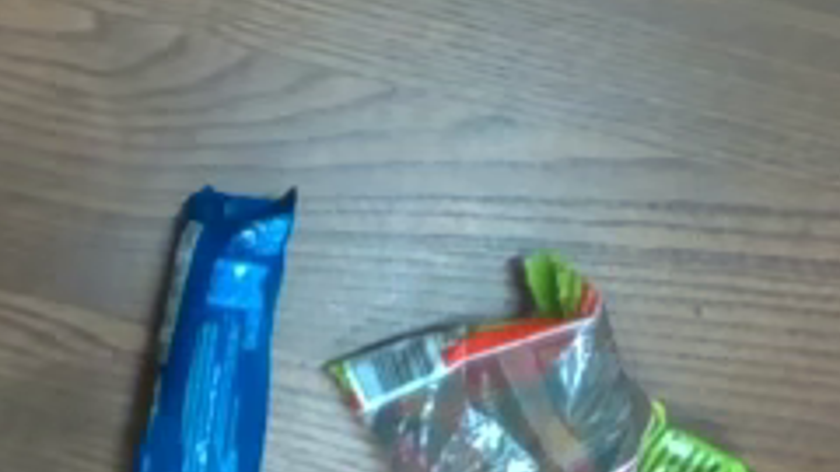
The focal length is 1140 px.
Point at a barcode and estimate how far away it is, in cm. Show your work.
Position in the image: (393, 368)
Edges: (353, 387), (439, 349)
Span in the image = √((439 − 353)² + (387 − 349)²) = 94 px
Physical span ≈ 3.8 cm
Depth = focal length × physical span / span in the image = 1140 × 3.8 / 94 = 46.1 cm
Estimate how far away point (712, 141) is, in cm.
50.9
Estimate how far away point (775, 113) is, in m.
0.51
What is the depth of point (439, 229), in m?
0.49
